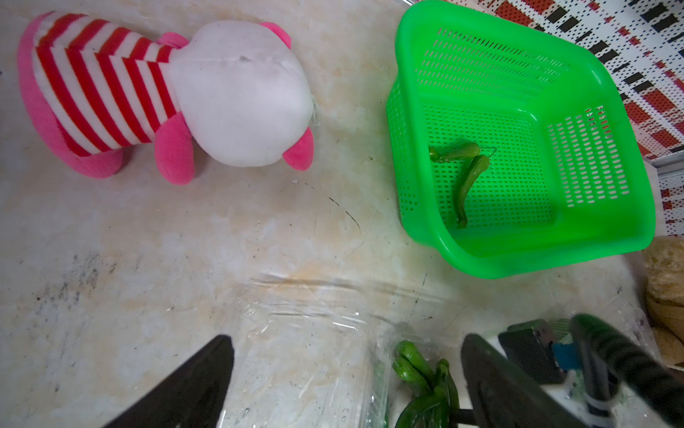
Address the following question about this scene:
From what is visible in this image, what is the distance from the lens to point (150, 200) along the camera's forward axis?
213mm

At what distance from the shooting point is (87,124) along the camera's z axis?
0.521 feet

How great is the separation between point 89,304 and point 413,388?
298 mm

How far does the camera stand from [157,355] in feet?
0.64

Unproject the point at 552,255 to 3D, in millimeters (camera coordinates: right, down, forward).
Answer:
(200, 40, 233)

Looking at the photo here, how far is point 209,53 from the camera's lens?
181 mm

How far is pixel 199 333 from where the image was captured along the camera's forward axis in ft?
0.68

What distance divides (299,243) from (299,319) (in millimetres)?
69

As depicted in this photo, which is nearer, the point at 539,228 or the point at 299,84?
the point at 299,84

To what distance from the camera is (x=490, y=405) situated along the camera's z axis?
0.257 ft

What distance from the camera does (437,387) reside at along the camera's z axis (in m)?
0.24

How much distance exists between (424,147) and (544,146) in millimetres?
355

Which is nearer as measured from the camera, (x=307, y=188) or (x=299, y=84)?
(x=299, y=84)

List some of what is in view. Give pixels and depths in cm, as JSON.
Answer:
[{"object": "peppers", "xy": [418, 371], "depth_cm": 24.3}, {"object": "pink striped plush", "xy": [148, 92], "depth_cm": 16.8}, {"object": "green basket", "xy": [518, 265], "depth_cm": 21.5}]

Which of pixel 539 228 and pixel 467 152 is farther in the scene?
pixel 539 228

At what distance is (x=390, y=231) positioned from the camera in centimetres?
28.9

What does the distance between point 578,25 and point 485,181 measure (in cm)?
33.6

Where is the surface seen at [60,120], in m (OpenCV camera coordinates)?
(-0.180, -0.054, 0.152)
